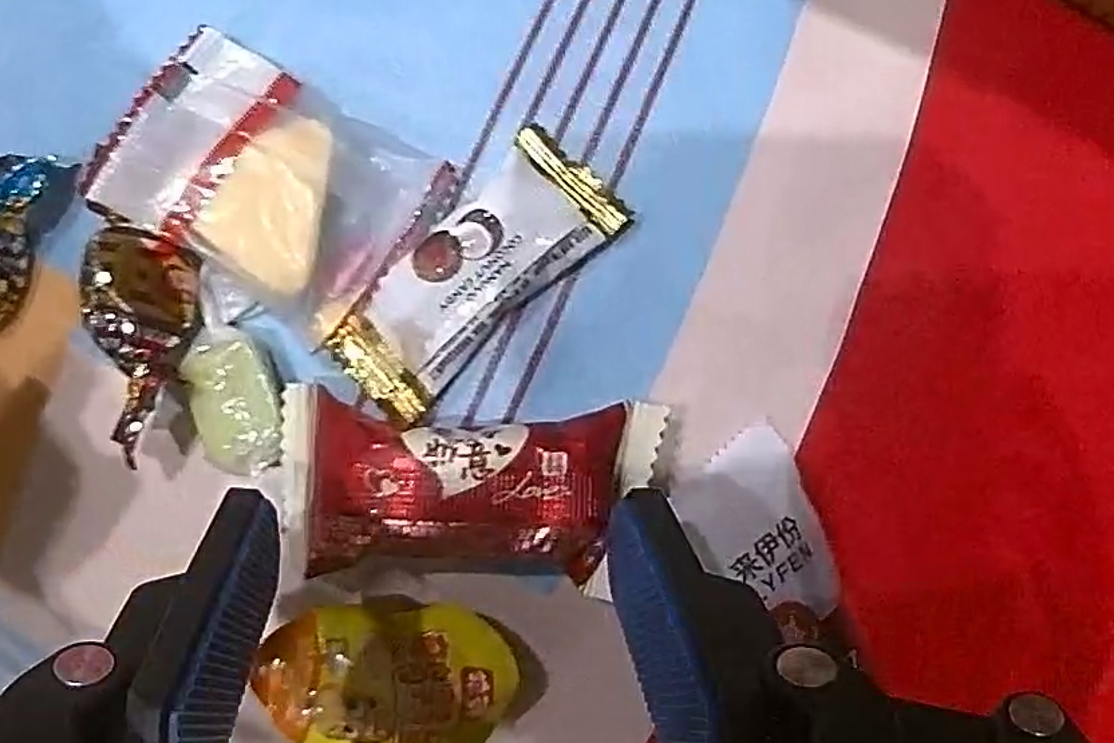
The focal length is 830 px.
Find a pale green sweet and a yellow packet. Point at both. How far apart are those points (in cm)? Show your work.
Pale green sweet: pixel (233, 399), depth ≈ 14.8 cm
Yellow packet: pixel (382, 688), depth ≈ 13.1 cm
Difference across the image ≈ 5.6 cm
Depth difference = 14.8 − 13.1 = 1.7 cm
Distance = √(difference across the image² + depth difference²) = √(5.6² + 1.7²) = 5.9 cm
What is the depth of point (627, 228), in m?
0.152
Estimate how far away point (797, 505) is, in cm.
13.5
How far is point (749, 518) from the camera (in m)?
0.138
